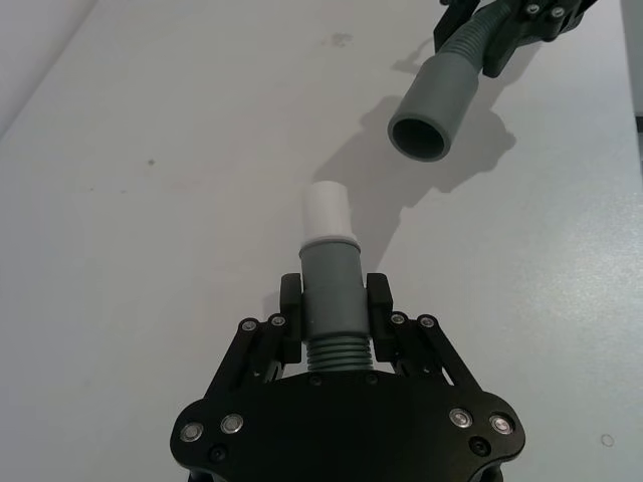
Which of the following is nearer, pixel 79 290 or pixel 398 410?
pixel 398 410

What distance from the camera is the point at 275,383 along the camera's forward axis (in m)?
0.108

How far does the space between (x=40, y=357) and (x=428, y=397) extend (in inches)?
9.18

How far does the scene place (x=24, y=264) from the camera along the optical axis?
0.262 metres

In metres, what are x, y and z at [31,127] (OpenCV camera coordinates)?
(-0.246, -0.099, 0.333)

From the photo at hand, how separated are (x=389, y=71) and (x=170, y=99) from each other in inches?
7.54

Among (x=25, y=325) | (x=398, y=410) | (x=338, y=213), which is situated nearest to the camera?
(x=398, y=410)

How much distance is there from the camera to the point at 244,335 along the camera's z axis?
0.137 metres

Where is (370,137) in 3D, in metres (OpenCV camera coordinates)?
(0.038, -0.081, 0.302)

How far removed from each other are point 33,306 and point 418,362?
24.4cm

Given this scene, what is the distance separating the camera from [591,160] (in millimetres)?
275

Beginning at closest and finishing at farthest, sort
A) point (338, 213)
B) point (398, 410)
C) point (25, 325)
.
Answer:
point (398, 410) < point (338, 213) < point (25, 325)

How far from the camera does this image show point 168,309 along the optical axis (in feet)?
0.781

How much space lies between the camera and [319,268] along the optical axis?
6.06 inches

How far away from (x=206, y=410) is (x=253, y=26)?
15.49 inches

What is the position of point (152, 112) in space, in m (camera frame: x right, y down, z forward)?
(-0.142, -0.110, 0.332)

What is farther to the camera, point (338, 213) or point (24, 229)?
point (24, 229)

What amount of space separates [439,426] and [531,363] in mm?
137

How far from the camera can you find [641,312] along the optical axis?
21.5 cm

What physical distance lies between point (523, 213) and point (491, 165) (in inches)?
1.73

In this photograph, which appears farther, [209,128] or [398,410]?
[209,128]

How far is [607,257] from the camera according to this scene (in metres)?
0.235

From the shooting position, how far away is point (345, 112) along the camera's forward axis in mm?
319
